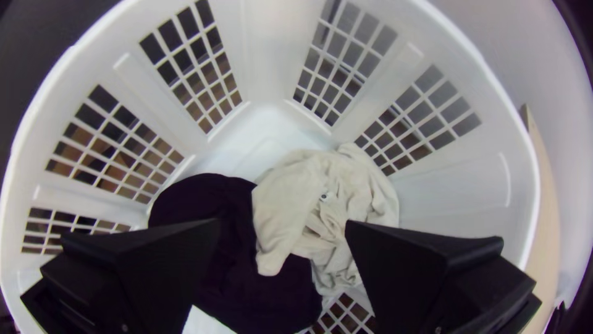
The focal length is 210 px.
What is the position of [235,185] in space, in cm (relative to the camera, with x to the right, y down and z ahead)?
(-5.9, 1.8, 26.9)

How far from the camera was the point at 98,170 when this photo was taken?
0.172 metres

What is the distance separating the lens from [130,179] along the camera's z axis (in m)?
0.229

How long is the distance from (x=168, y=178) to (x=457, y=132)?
0.384m

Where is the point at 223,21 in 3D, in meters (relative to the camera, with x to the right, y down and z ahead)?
(-0.062, -0.160, 0.183)

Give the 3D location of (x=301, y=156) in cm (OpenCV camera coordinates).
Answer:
(2.8, -2.1, 30.2)

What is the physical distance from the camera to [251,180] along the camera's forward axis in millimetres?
328

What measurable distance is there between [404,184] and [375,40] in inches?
8.03

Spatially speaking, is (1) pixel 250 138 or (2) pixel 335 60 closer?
(2) pixel 335 60

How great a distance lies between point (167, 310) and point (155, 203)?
0.250 meters

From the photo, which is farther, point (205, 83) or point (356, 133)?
point (356, 133)

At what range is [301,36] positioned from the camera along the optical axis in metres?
0.215

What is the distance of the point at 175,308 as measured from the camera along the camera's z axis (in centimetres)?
6.1

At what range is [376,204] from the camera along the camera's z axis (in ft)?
0.896

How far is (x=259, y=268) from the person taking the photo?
23.8cm

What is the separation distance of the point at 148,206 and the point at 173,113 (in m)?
0.156

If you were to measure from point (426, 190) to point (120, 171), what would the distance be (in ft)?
1.294

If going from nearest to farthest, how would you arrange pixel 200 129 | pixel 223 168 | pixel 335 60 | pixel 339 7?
pixel 339 7 → pixel 335 60 → pixel 200 129 → pixel 223 168

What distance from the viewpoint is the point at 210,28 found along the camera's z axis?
0.580ft

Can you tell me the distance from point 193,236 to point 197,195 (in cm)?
19.6

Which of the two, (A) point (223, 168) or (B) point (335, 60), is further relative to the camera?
(A) point (223, 168)

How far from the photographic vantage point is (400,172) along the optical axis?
27.5 centimetres

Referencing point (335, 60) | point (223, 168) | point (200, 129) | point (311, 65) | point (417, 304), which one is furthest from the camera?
point (223, 168)
